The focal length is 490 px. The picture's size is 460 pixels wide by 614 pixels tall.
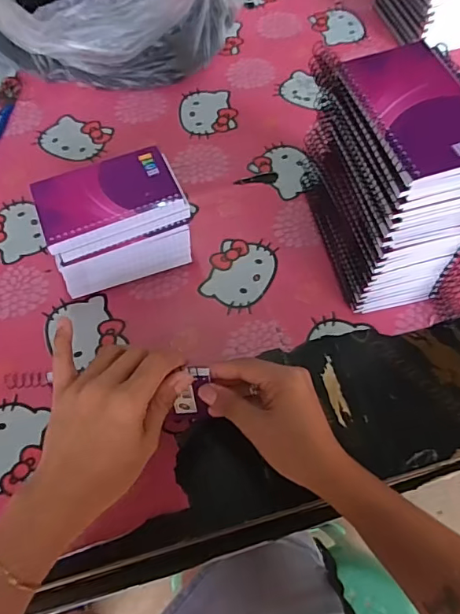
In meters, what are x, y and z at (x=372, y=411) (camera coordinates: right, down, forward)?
(0.134, 0.098, 0.456)

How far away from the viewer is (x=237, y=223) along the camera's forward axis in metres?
0.560

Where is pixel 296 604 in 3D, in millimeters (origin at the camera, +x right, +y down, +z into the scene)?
(74, 332, 551)

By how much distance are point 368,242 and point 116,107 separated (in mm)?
414

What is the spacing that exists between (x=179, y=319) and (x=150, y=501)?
0.576 ft

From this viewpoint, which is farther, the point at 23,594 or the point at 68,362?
the point at 68,362

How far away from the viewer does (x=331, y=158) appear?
1.511 ft

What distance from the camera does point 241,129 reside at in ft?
2.070

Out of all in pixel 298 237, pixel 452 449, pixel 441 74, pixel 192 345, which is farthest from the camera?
pixel 298 237

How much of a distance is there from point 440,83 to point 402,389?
26.6cm

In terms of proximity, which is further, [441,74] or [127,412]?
[441,74]

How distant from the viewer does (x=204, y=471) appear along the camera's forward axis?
17.99 inches

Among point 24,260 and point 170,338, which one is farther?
point 24,260

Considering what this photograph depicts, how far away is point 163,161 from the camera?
493 mm

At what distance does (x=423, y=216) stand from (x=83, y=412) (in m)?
0.290

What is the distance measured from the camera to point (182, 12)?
65.1 cm

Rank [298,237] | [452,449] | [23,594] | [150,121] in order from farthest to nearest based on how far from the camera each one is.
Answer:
1. [150,121]
2. [298,237]
3. [452,449]
4. [23,594]

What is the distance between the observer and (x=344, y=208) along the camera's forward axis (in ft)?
1.510

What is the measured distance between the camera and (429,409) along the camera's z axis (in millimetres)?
450

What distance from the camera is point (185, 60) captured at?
667 millimetres

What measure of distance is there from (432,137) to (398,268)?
120 mm

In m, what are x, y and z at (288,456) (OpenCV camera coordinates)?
(0.045, 0.114, 0.375)

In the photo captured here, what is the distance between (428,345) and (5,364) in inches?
16.56
